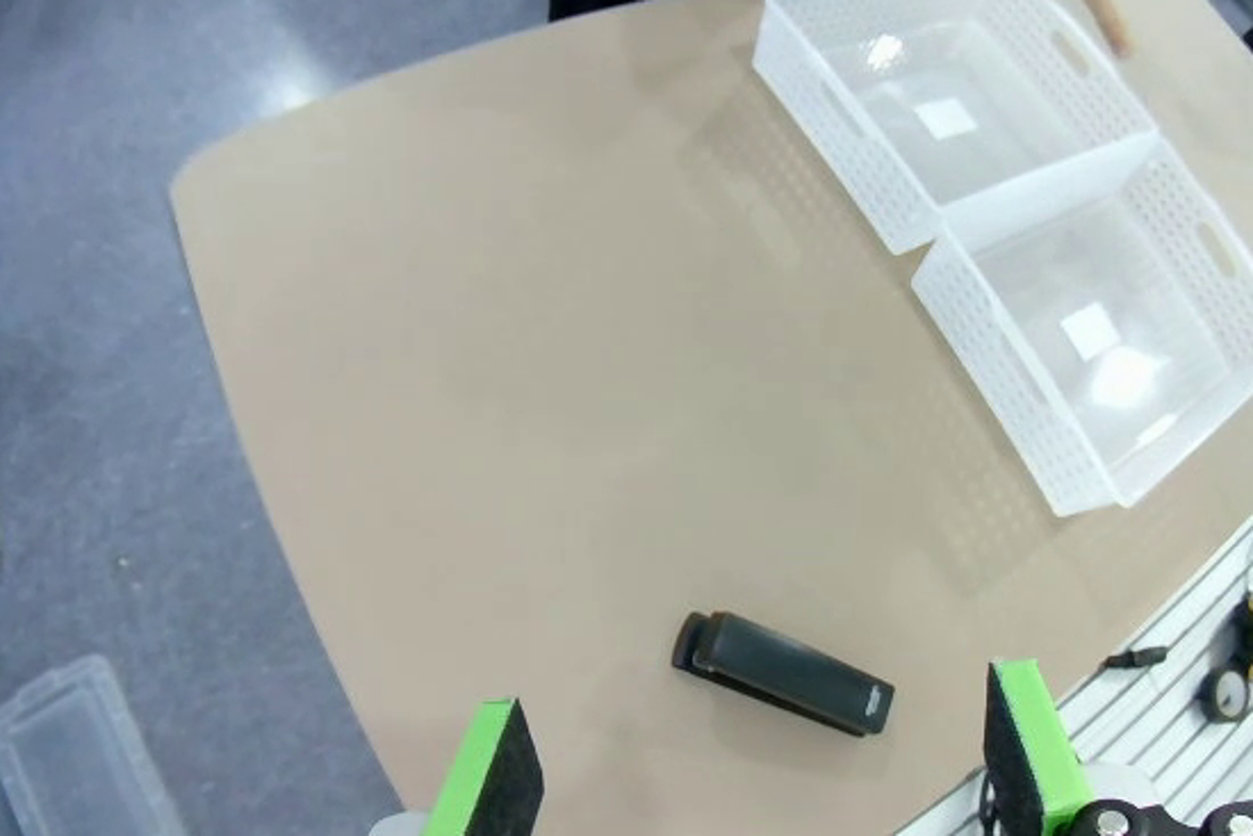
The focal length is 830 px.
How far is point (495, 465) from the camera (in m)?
0.461
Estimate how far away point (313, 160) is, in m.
0.494
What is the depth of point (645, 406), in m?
0.489
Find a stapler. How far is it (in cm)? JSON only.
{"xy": [782, 677], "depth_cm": 41.1}
